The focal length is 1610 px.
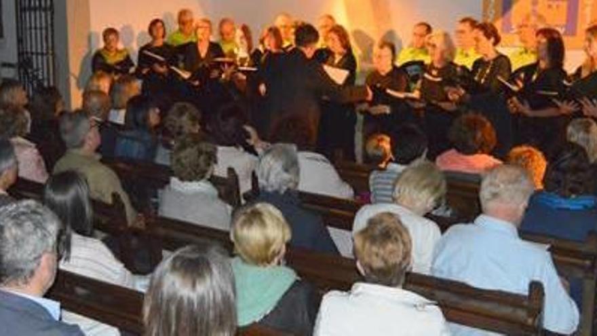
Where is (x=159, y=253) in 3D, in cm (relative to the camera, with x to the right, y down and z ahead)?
(-63, 39, 729)

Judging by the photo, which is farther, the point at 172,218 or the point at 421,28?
the point at 421,28

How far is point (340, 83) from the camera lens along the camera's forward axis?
14.7 m

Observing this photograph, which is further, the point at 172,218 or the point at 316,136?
the point at 316,136

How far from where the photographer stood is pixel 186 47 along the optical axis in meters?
17.8

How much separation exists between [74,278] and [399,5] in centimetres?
1357

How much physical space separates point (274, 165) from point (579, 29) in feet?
31.8

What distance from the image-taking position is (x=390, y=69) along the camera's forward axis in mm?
15832

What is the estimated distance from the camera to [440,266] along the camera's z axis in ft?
21.2

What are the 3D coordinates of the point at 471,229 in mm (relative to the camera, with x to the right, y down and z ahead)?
(677, 239, 6294)

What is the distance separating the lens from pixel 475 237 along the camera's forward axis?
6.25m

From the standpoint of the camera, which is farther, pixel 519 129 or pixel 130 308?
pixel 519 129

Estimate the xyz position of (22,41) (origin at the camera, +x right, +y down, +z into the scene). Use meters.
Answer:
(-3.13, -1.43, 18.23)

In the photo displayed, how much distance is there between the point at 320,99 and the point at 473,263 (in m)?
9.47

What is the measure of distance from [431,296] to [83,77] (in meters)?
12.8

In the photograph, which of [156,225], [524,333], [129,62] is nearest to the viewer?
[524,333]

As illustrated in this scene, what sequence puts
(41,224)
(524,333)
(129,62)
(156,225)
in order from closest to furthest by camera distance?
(41,224)
(524,333)
(156,225)
(129,62)

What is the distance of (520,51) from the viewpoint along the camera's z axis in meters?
16.2

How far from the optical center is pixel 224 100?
1739cm

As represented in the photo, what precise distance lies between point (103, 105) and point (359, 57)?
862cm

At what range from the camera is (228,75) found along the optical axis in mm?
17342

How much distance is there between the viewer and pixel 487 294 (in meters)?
5.71

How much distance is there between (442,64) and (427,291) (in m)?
9.76
